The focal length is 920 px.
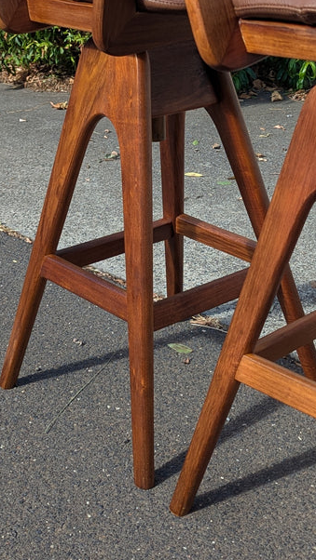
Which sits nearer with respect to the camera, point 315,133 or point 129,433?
point 315,133

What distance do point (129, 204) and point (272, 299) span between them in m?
0.42

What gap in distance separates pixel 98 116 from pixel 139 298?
1.33 ft

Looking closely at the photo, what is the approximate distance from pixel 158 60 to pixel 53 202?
16.9 inches

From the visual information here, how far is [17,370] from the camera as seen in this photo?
2444 mm

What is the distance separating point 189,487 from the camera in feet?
6.35

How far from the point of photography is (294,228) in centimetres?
159

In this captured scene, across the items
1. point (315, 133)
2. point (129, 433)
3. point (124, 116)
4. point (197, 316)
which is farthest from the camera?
point (197, 316)

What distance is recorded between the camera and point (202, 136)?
4.63 meters

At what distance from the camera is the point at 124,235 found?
2049mm

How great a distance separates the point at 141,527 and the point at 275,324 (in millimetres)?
947

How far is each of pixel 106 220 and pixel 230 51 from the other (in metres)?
2.00

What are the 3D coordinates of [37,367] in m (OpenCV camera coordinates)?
(-0.32, 0.23, 2.56)

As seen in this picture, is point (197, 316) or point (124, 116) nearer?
point (124, 116)

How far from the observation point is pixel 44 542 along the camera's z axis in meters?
1.92

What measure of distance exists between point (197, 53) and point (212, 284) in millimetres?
569

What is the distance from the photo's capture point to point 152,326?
6.50 ft

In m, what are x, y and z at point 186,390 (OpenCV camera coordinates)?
(0.08, 0.28, 2.44)

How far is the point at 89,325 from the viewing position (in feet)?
9.11

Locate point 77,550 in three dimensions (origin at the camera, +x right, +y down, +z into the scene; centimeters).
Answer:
(-16, 53, 190)

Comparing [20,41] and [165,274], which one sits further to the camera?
[20,41]

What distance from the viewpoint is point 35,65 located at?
19.1 ft

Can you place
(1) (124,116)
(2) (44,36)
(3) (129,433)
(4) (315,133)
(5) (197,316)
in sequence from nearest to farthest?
1. (4) (315,133)
2. (1) (124,116)
3. (3) (129,433)
4. (5) (197,316)
5. (2) (44,36)
